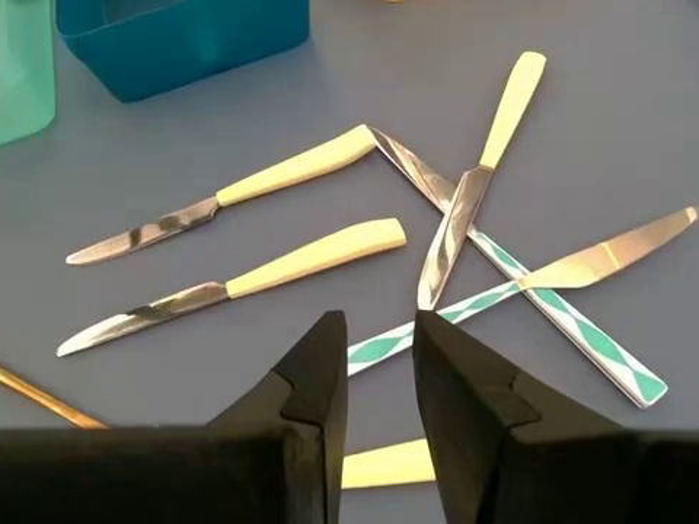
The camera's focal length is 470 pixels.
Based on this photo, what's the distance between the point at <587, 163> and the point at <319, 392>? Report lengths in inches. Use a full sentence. The direct distance between the point at <587, 163> and the point at <319, 392> works out to 11.5 in.
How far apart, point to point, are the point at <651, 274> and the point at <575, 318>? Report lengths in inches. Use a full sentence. The point at <651, 274> and the point at <575, 318> are 2.1 in apart.
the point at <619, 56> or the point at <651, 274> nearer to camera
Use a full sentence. From the camera's viewpoint, the closer of the point at <619, 56> and the point at <651, 274> is the point at <651, 274>.
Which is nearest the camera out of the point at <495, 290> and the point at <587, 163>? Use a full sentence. Between the point at <495, 290> and the point at <587, 163>, the one that comes first in depth is the point at <495, 290>.
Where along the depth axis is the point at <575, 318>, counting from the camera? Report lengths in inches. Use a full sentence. The point at <575, 318> is at a depth of 9.9 in.
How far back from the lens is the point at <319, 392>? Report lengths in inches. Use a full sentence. The scene depth at the point at <319, 392> is 2.7 in.
